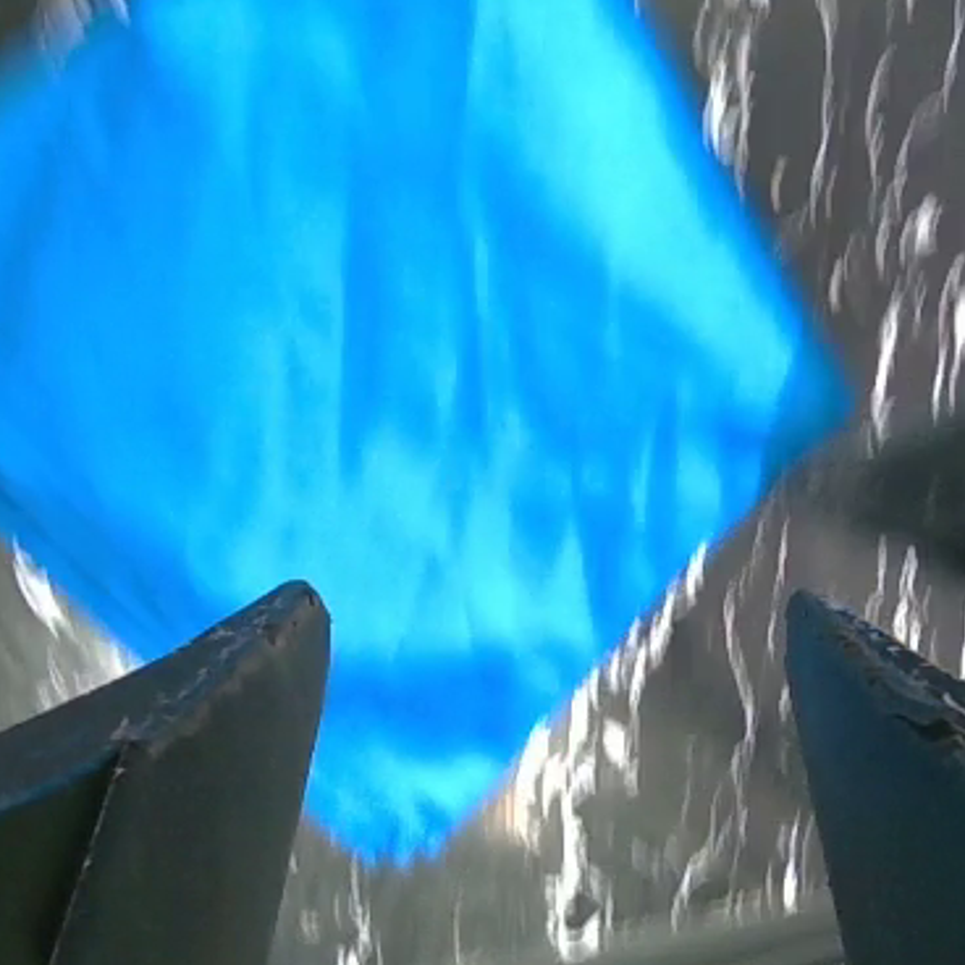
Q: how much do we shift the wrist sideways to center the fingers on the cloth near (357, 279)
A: The lateral shift required before the jaws line up with the cloth near (357, 279) is 62 mm to the left.
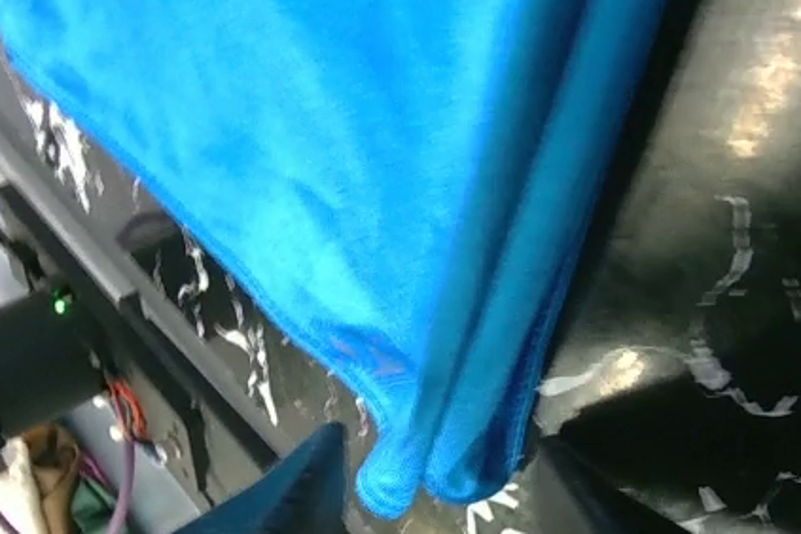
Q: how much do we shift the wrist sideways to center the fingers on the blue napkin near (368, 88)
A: The lateral shift required before the jaws line up with the blue napkin near (368, 88) is 11 mm to the left.
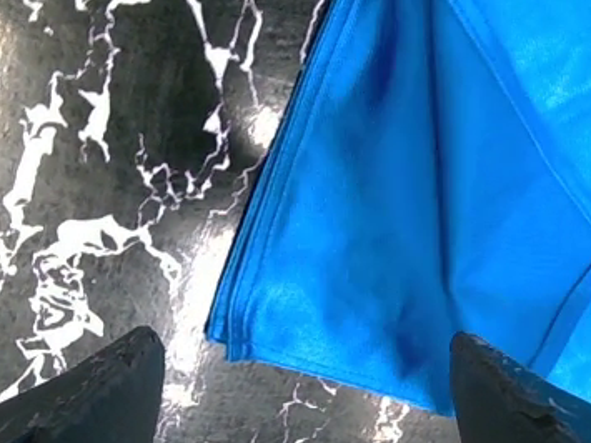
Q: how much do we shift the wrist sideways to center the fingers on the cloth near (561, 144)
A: The lateral shift required before the jaws line up with the cloth near (561, 144) is 95 mm to the right.
